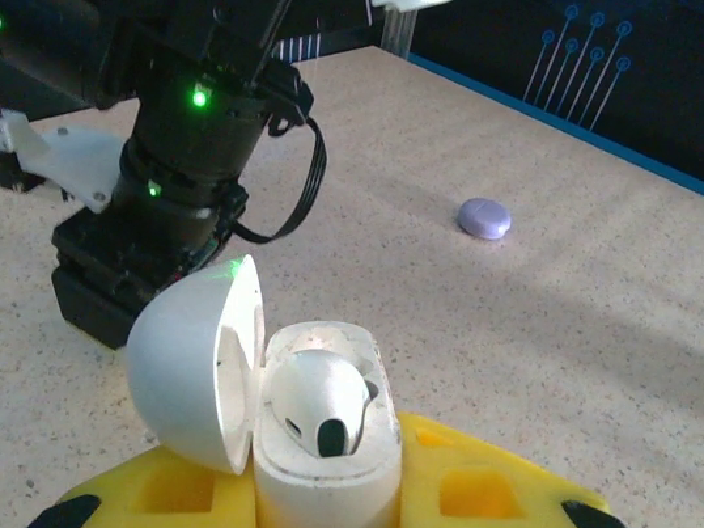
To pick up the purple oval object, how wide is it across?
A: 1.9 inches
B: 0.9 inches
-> A
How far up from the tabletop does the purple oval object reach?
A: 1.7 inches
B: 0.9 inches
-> B
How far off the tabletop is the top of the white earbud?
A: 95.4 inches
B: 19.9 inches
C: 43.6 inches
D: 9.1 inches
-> D
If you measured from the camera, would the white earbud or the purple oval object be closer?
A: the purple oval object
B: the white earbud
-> B
